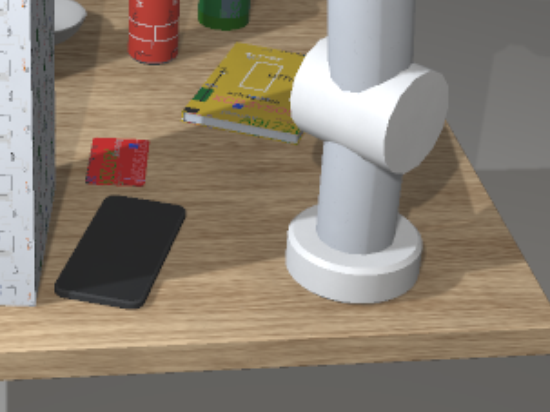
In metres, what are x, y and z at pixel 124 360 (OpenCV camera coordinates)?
(-0.115, 0.117, 1.100)

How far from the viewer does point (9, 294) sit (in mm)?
1118

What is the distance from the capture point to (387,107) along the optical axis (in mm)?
1064

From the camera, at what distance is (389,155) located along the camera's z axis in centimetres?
108.2

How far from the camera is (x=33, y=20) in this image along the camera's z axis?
102.2 cm

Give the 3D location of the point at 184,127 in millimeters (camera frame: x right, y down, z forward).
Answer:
(-88, -76, 1390)

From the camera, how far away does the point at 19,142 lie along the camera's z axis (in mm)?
1047

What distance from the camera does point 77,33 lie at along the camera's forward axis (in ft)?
5.11

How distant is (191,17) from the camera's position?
1614 millimetres

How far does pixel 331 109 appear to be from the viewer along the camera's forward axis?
43.03 inches

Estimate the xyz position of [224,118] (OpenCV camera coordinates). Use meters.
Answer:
(-0.049, -0.085, 1.386)

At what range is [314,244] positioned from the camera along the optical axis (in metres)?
1.17
